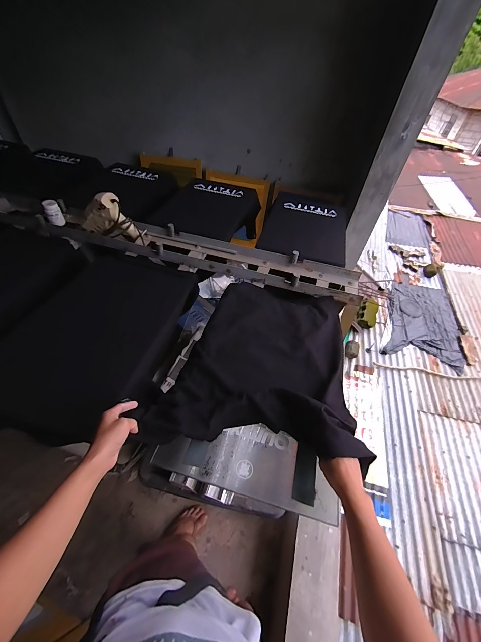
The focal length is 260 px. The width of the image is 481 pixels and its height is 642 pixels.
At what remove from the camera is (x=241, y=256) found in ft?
3.801

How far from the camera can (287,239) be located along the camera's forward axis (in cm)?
128.7

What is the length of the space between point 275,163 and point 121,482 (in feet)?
8.273

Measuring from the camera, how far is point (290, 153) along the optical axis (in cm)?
213.0

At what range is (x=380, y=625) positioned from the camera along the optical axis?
0.328 meters

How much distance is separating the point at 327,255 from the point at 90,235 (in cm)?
114.4

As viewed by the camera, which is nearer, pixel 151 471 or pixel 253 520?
pixel 151 471

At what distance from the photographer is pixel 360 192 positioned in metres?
1.676

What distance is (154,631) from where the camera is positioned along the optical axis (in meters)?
0.354

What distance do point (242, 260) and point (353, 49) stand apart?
5.693ft

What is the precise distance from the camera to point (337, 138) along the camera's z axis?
200.5cm

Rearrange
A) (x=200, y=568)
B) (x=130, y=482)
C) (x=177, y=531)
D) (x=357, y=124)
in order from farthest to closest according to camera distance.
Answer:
(x=357, y=124) > (x=130, y=482) > (x=177, y=531) > (x=200, y=568)

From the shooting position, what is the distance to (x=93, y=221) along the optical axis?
44.00 inches

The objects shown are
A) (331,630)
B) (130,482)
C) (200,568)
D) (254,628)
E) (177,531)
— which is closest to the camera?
(254,628)

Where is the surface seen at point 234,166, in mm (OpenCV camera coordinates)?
(-55, -1372, 2306)

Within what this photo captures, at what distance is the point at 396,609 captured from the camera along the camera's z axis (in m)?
0.332

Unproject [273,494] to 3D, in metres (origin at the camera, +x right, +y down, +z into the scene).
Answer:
(0.128, 0.673, 1.006)

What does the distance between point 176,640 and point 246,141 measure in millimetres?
2665

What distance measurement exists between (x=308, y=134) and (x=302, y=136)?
1.87 inches

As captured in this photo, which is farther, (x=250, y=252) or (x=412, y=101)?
(x=412, y=101)

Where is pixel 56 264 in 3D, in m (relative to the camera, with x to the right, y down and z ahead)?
(-0.852, -0.264, 1.203)

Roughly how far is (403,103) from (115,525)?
102.61 inches

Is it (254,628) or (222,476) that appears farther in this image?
(222,476)
